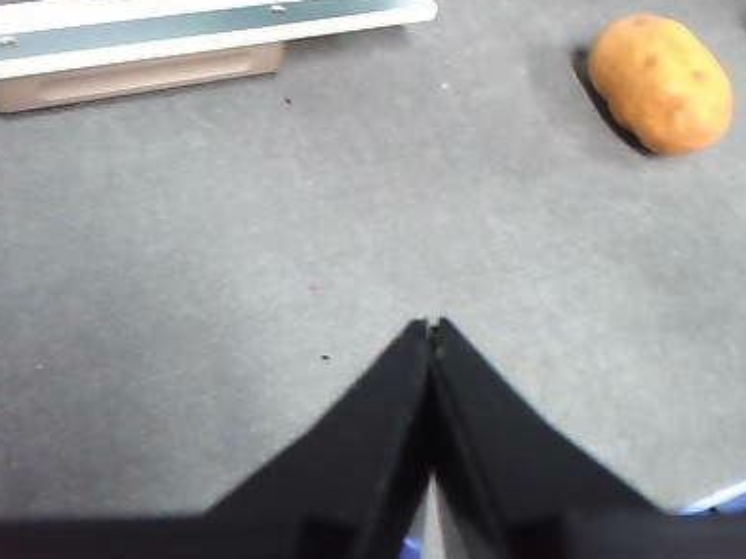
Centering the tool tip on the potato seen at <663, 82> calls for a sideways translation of 125 mm to the right.
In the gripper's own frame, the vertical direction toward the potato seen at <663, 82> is down.
